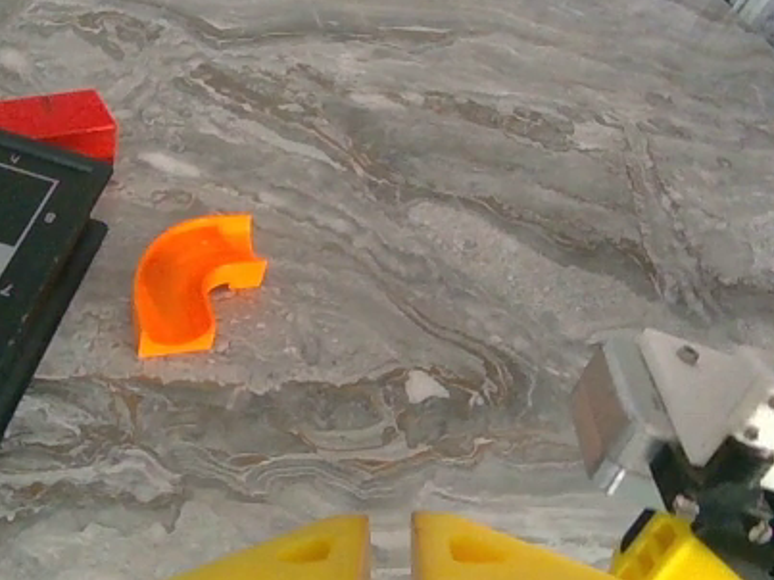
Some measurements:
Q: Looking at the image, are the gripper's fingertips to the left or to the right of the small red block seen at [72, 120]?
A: Right.
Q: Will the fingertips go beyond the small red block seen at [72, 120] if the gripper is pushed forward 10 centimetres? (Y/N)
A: N.
